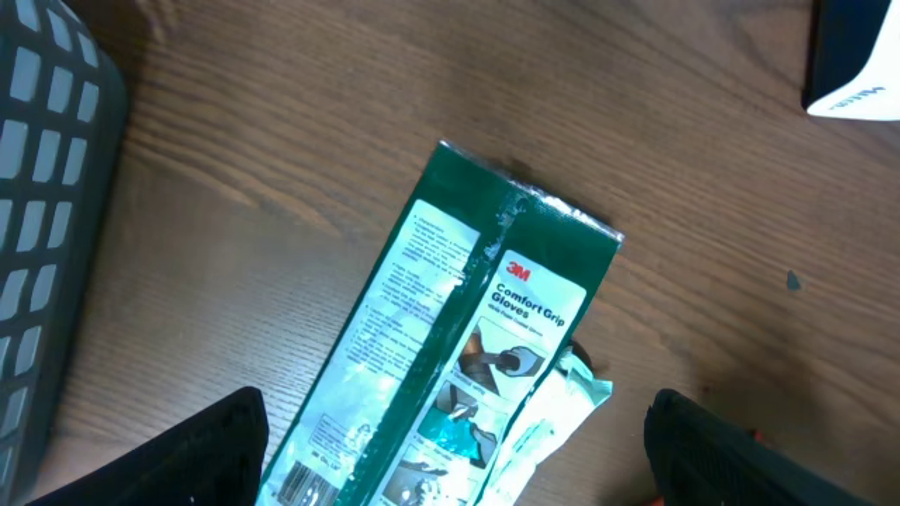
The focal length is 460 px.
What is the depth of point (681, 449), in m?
0.081
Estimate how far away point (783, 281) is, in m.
0.340
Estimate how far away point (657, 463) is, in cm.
9.1
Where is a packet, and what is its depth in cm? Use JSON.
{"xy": [492, 266], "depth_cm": 29.9}
